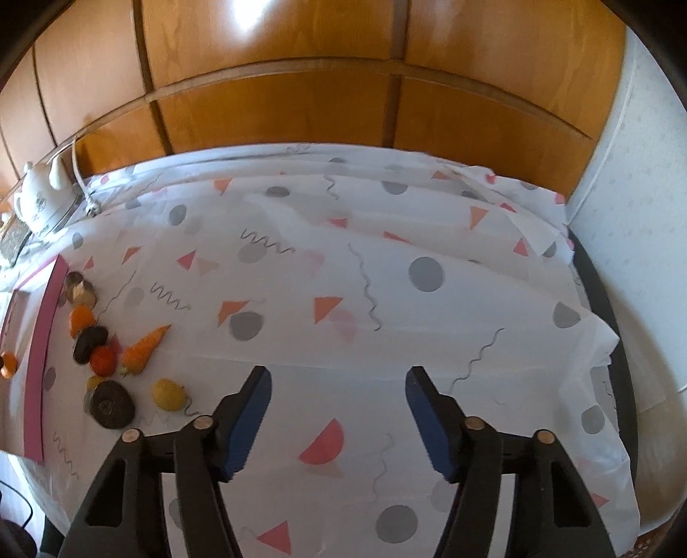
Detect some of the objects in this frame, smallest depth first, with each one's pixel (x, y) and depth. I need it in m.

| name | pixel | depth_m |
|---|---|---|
| yellow toy fruit | [169, 395] | 0.163 |
| orange toy carrot | [133, 360] | 0.179 |

